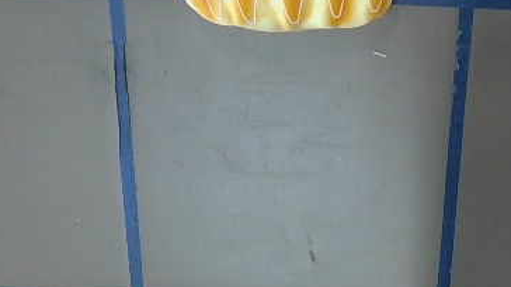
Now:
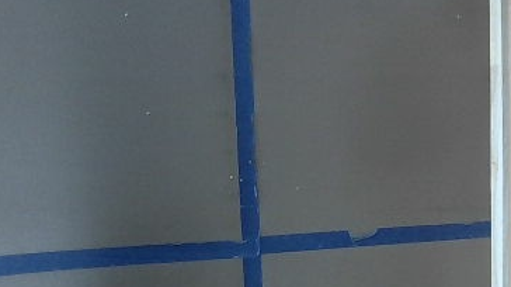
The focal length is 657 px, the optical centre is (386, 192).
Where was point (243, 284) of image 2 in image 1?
out of view
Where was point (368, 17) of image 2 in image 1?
out of view
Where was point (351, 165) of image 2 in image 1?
out of view
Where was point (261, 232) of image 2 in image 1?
out of view
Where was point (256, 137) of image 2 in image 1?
out of view
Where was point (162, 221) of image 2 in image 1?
out of view
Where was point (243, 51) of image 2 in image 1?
out of view
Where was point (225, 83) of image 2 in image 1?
out of view
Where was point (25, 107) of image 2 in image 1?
out of view
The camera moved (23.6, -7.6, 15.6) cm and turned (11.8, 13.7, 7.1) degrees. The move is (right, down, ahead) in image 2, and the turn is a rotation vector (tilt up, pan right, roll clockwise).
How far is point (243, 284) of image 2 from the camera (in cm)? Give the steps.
In image 1: out of view, so can't triangulate
Depth by eye ≈ 35.0 cm
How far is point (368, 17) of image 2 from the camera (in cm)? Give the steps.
In image 1: out of view, so can't triangulate
Depth by eye ≈ 35.0 cm
